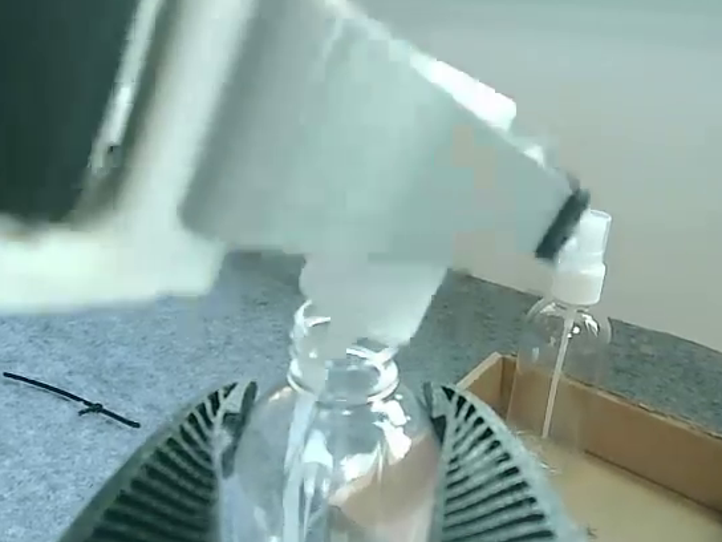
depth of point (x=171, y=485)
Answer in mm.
90 mm from the camera.

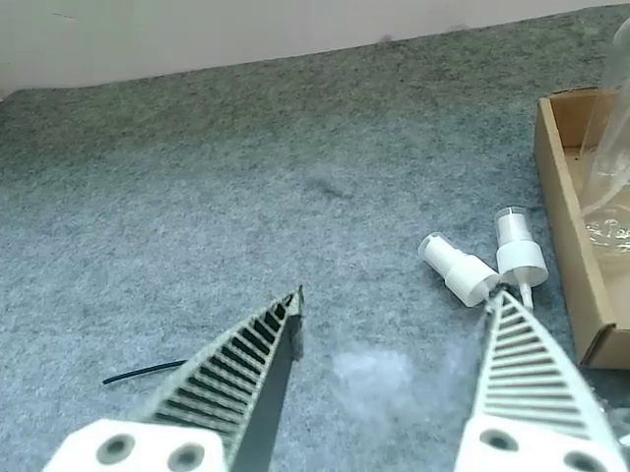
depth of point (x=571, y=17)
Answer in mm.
369 mm from the camera.

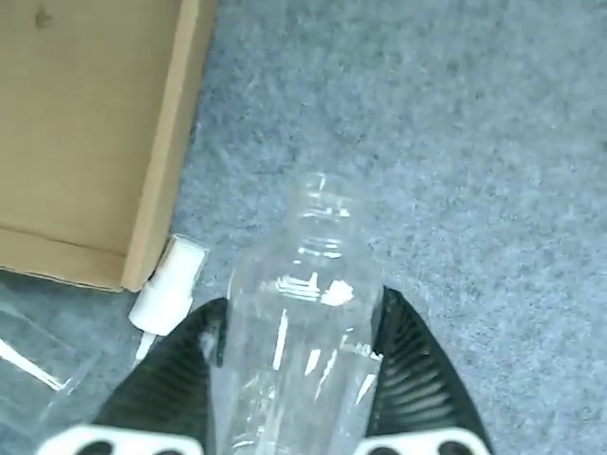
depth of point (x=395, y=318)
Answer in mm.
114 mm from the camera.

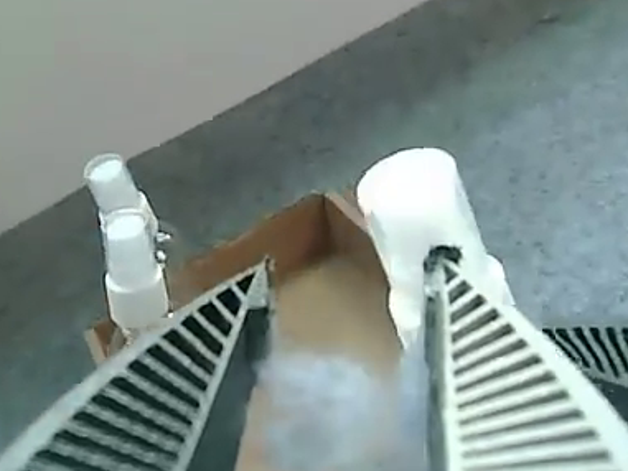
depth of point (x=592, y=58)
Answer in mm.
515 mm from the camera.

